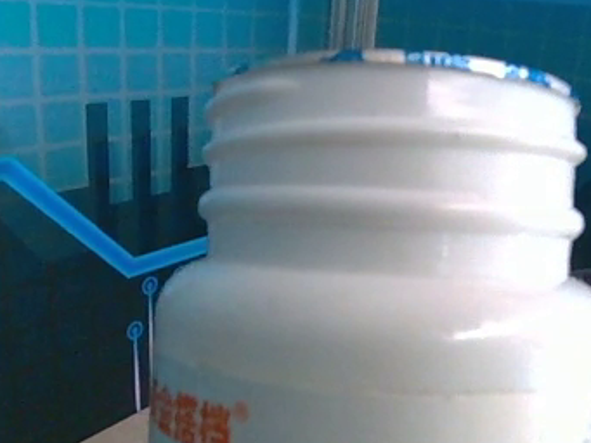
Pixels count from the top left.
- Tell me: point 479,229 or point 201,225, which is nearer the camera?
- Should be point 479,229.
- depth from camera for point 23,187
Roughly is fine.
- Around 514 mm.
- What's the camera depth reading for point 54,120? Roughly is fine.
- Approximately 520 mm.
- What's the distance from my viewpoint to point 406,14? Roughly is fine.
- Roughly 718 mm.
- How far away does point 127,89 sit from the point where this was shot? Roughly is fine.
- The depth is 565 mm.
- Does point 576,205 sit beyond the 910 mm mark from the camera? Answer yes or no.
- No
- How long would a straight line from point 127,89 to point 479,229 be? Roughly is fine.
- The distance is about 547 mm.
